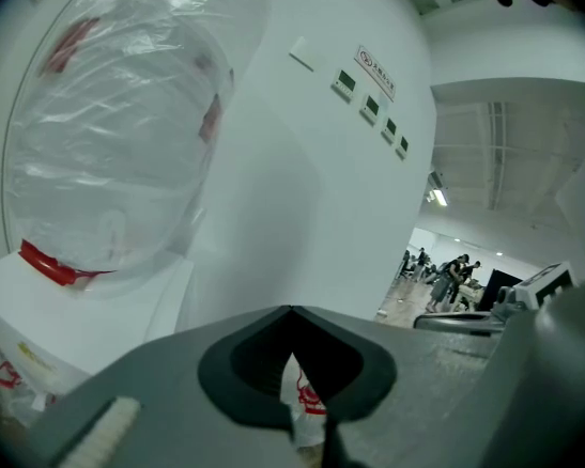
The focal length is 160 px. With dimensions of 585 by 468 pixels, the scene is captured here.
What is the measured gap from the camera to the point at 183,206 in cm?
18.7

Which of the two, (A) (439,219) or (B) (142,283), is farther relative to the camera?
(A) (439,219)

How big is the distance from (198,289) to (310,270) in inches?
12.56

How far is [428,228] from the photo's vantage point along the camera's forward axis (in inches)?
146.84

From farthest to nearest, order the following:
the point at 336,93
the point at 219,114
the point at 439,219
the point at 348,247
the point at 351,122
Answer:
the point at 439,219 > the point at 348,247 > the point at 351,122 > the point at 336,93 > the point at 219,114

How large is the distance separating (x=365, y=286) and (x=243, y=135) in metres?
0.731

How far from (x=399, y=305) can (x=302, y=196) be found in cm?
386.6

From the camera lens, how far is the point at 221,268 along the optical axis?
363 mm

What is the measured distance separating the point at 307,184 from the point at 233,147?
20.0 centimetres

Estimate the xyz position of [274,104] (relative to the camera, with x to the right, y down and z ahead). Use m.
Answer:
(-0.040, -0.296, 0.302)

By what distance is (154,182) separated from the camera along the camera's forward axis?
0.388 ft

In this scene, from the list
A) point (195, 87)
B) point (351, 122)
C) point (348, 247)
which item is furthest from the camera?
point (348, 247)

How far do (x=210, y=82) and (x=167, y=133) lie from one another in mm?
68

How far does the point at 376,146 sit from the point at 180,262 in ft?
2.183

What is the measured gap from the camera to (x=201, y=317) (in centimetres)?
37.1

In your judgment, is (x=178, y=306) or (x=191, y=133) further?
(x=178, y=306)

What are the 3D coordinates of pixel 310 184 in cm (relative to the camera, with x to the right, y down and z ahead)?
(4.8, -13.0, 40.9)

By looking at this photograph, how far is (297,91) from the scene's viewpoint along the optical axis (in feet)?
1.029

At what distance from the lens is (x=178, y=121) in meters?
0.106

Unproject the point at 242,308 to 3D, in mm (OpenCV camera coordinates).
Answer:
(-139, 209, 421)

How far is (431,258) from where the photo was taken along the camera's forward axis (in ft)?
12.793

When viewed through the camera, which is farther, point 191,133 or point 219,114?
point 219,114

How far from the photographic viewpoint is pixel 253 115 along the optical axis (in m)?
0.293
